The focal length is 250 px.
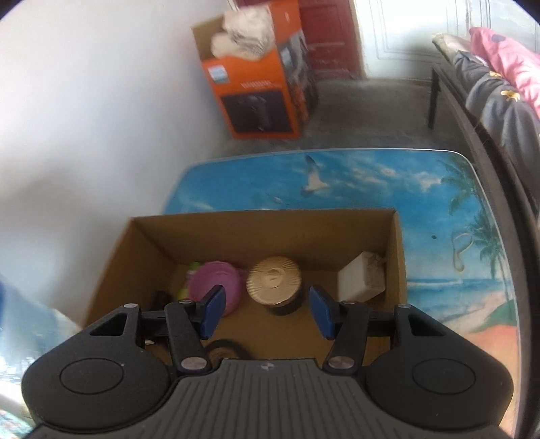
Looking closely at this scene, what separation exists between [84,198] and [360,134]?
4.118 feet

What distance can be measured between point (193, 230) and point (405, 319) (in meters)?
0.25

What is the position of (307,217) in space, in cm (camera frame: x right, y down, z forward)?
(3.6, -1.2, 22.6)

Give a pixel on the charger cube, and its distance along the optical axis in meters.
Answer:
(363, 282), 0.229 meters

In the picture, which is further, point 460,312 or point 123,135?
point 123,135

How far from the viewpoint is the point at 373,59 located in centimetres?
134.6

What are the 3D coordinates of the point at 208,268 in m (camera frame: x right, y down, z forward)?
(-0.077, 0.049, 0.323)

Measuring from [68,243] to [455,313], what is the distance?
99.8 centimetres

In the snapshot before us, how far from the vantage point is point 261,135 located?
133.6cm

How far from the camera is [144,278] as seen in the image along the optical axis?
0.31 meters

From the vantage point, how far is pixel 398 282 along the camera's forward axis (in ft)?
0.55

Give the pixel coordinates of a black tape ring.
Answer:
(224, 349)

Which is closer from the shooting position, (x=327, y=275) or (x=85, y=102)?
(x=327, y=275)

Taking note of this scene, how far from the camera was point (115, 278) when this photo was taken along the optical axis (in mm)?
263

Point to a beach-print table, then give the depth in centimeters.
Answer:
[337, 182], 38.4 centimeters

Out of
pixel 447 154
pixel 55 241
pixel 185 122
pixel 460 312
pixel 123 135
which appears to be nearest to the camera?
pixel 460 312

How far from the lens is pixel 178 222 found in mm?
276

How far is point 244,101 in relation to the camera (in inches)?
45.93

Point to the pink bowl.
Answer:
(216, 280)

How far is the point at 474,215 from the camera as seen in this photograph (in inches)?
10.89

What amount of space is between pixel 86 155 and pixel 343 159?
82.7 cm

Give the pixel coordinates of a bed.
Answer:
[489,88]

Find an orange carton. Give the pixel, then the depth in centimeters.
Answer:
[256,88], 107.0 centimeters
